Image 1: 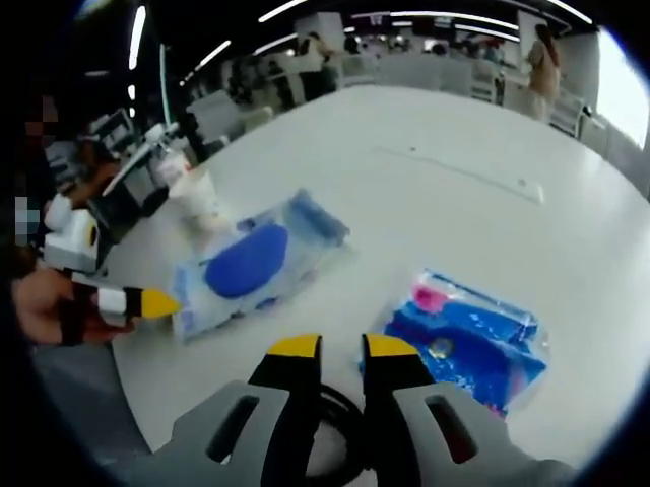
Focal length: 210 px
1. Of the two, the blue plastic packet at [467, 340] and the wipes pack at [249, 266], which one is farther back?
the wipes pack
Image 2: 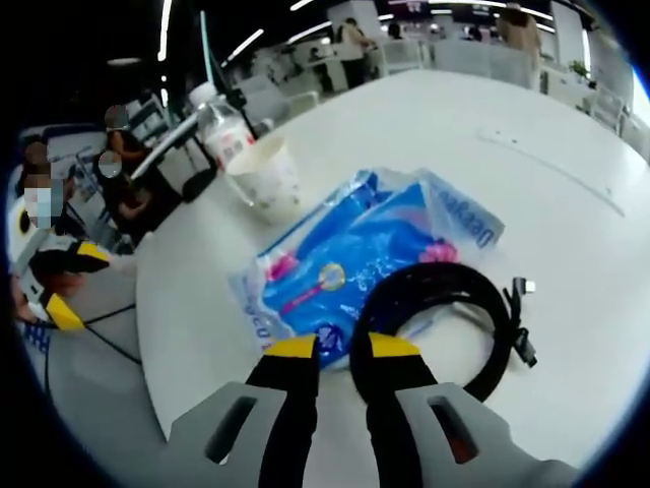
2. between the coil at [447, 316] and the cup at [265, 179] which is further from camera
the cup
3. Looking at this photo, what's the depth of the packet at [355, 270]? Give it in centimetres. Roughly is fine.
about 14 centimetres
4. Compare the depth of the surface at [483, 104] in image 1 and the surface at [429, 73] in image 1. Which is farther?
the surface at [429, 73] in image 1
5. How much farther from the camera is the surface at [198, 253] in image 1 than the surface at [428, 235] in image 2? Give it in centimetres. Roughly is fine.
12 centimetres
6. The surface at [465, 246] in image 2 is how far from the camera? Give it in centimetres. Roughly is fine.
about 14 centimetres
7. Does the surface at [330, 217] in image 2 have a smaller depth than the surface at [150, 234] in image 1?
yes
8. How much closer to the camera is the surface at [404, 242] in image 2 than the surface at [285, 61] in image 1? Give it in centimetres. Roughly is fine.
244 centimetres
